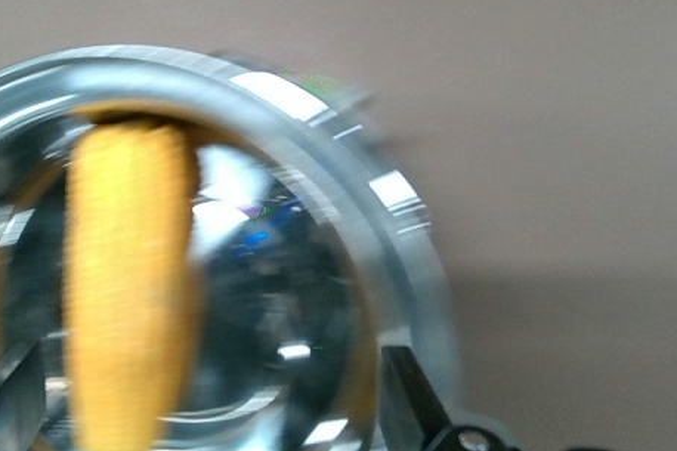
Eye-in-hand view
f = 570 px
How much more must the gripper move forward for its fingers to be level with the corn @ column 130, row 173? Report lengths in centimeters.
5.4 centimeters.
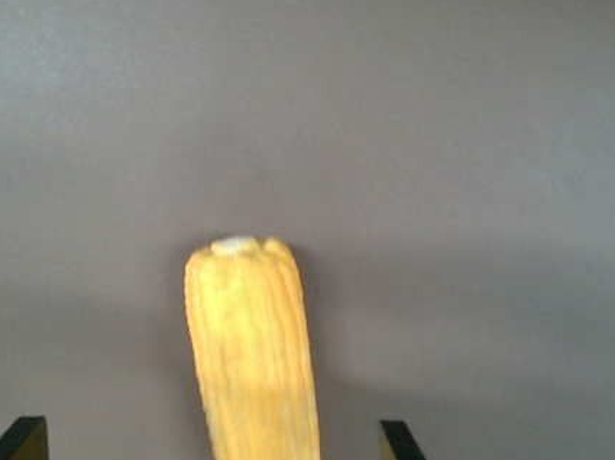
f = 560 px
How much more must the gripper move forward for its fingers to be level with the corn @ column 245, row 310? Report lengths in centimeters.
6.8 centimeters.
